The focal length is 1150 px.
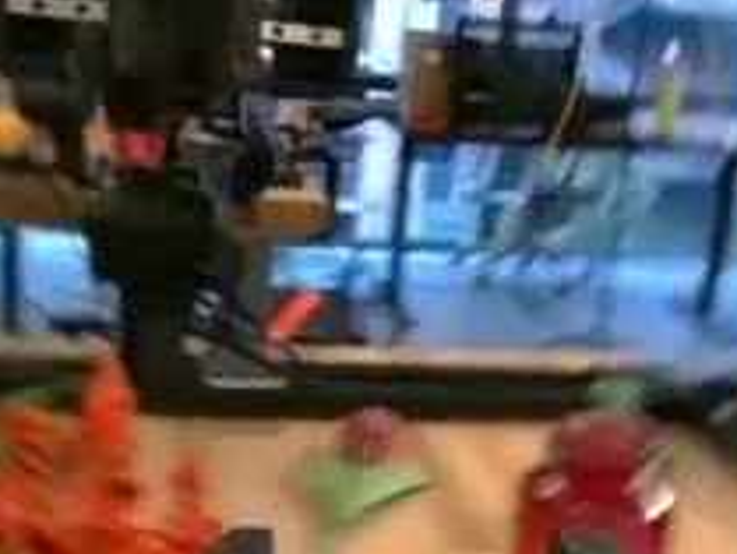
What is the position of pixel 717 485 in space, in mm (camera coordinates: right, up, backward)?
(217, -130, -712)

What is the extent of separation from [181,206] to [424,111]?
3.61 meters

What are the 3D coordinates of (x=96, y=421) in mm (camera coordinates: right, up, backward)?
(-153, -82, -634)

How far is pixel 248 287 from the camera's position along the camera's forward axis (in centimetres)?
77.5

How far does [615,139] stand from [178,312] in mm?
3963

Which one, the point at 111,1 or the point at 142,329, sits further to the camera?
the point at 142,329

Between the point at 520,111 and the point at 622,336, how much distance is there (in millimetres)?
920

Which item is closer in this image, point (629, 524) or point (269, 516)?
point (629, 524)

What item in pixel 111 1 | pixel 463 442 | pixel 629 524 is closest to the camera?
pixel 629 524

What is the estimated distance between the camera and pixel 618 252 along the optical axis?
459.4cm

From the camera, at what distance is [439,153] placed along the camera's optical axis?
439.4 centimetres

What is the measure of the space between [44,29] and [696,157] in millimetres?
4308

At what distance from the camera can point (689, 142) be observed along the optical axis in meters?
4.58

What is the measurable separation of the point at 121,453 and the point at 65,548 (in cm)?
15.9

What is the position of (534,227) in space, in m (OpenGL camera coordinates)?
(0.638, 0.183, -4.518)

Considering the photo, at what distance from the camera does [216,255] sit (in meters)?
0.74

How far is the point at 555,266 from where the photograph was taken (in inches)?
179.32

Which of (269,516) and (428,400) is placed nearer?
(269,516)

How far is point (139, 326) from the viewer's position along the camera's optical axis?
0.75 m

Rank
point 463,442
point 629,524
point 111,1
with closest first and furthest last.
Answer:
point 629,524
point 111,1
point 463,442

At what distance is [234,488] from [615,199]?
13.326 ft

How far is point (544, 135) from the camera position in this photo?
4384 mm

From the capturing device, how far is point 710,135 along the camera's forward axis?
180.37 inches
